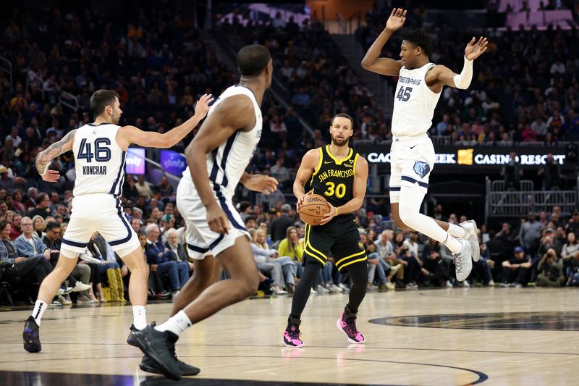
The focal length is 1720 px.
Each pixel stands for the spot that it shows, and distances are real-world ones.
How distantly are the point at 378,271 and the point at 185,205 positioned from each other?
24037 millimetres

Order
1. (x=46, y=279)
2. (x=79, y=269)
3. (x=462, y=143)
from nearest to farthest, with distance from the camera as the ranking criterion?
(x=46, y=279), (x=79, y=269), (x=462, y=143)

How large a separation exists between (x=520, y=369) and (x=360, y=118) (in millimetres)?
43737

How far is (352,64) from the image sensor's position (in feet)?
211

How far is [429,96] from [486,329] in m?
2.42

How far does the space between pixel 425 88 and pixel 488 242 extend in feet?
83.2

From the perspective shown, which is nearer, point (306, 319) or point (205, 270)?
point (205, 270)

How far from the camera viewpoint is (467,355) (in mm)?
12228

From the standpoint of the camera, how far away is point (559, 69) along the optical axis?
6109 centimetres

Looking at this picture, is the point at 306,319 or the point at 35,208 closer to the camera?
the point at 306,319

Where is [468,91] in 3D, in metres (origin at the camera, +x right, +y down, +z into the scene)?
(6.21, -3.51, 59.48)

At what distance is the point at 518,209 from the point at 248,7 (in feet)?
88.8

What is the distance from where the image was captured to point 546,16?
70.7 metres

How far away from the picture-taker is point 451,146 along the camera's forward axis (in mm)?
49508

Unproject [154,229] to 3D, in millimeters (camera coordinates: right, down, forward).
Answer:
(-2222, 608, 28252)

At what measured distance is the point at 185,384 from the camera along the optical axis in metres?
9.62

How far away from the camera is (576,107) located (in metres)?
56.1

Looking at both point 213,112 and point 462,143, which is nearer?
point 213,112

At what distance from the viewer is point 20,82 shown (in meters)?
46.0

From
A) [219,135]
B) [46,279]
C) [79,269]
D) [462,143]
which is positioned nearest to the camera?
[219,135]

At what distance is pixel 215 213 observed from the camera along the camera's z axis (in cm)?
982

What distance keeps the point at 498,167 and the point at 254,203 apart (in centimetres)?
1048

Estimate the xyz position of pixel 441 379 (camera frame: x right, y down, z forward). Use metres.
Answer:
(0.89, 1.08, 9.99)
